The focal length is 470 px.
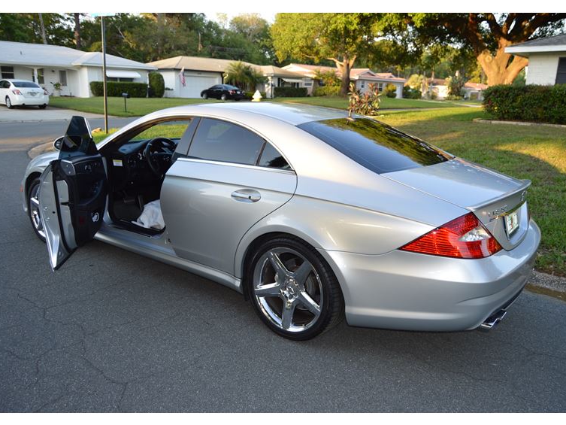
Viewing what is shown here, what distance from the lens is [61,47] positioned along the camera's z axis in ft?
140

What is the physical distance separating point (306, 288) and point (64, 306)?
2000mm

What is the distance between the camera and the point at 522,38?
2462 centimetres

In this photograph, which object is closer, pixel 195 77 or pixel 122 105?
pixel 122 105

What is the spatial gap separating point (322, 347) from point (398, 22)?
71.9ft

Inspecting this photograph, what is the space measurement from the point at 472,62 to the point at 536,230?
3193 centimetres

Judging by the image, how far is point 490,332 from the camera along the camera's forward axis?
354cm

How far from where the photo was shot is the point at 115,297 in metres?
3.99

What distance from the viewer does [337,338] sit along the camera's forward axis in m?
3.42

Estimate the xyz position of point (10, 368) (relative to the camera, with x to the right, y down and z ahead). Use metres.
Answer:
(-1.70, 0.97, 2.94)

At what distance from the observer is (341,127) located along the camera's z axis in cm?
374

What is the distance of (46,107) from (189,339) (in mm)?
28794

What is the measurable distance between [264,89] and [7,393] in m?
51.0

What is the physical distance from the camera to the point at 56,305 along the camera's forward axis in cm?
382

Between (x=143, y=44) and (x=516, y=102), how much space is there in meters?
47.5

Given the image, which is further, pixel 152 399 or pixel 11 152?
pixel 11 152

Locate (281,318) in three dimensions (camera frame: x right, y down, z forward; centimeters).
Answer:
(-1, 77, 341)

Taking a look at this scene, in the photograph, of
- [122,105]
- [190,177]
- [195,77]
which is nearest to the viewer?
[190,177]

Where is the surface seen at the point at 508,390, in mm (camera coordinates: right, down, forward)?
(1350, 1066, 2822)

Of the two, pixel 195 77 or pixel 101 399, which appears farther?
pixel 195 77

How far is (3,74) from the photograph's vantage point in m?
35.9

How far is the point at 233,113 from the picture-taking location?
3.75 meters

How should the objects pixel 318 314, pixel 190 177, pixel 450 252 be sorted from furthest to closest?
1. pixel 190 177
2. pixel 318 314
3. pixel 450 252
